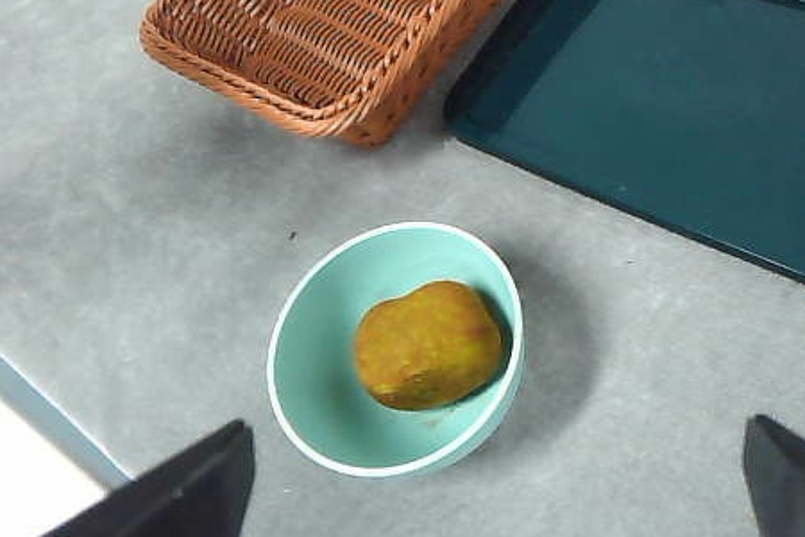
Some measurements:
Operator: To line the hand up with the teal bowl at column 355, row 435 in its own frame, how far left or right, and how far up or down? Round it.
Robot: 0.07 m left, then 0.14 m down
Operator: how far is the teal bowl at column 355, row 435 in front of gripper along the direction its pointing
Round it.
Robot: 0.21 m
